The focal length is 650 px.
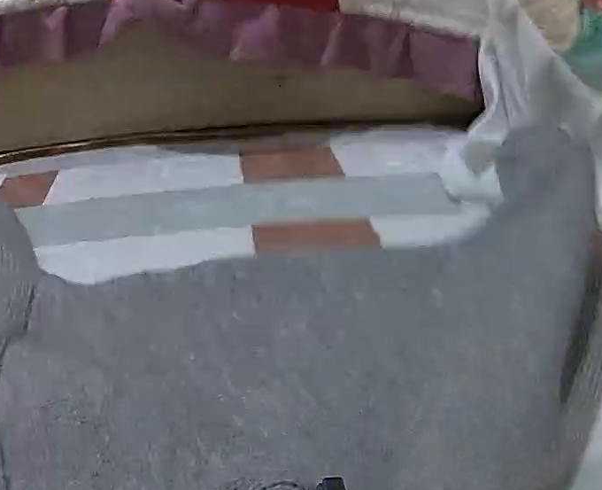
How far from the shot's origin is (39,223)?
0.382 meters

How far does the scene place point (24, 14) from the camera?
0.472 meters

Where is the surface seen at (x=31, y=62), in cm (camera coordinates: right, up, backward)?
(-21.8, 15.6, -49.3)

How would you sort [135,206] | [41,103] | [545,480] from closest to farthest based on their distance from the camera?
[545,480]
[135,206]
[41,103]

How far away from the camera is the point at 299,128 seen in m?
0.520

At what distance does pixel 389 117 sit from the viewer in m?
0.539

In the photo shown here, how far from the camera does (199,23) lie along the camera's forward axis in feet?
1.615

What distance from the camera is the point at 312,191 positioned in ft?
1.342

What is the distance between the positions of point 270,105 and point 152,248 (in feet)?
0.766

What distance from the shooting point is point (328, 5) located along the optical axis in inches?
19.80

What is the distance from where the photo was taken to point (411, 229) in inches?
14.12

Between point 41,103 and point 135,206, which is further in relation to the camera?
point 41,103

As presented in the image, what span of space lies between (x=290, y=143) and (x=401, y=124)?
9.9cm

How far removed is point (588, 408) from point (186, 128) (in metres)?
0.406

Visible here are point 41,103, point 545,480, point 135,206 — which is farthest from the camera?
point 41,103

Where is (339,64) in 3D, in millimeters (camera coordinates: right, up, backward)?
(31, 151, -532)

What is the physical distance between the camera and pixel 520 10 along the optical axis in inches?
18.21

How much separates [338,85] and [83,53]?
212 mm

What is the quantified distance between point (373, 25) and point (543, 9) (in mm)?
139

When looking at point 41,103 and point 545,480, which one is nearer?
point 545,480

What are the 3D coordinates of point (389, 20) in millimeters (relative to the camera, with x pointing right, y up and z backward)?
(71, 187, -517)

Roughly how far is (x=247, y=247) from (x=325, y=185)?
0.299 ft
